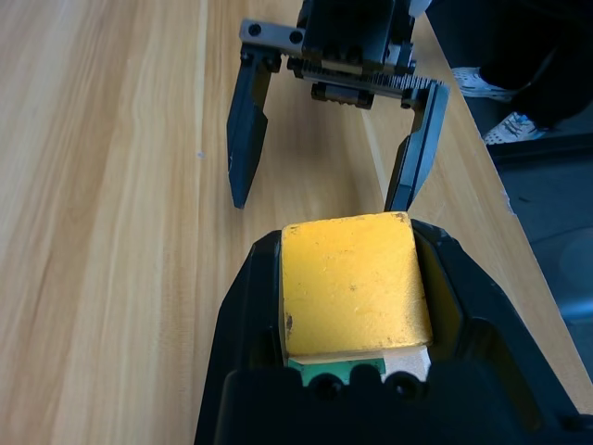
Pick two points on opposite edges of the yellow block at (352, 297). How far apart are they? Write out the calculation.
Actual size ≈ 4.1 cm
Edge pixels: (343, 218), (359, 351)
Size in pixels = √((359 − 343)² + (351 − 218)²) = 134 px
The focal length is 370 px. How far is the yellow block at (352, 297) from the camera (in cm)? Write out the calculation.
Distance from the camera = focal length × actual size ÷ size in pixels = 370 × 4.1 ÷ 134 = 11.3 cm
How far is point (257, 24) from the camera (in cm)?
17.3
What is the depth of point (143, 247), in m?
0.263
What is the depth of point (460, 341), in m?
0.083
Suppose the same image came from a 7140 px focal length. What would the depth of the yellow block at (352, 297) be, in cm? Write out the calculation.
Distance from the camera = focal length × actual size ÷ size in pixels = 7140 × 4.1 ÷ 134 = 218.5 cm
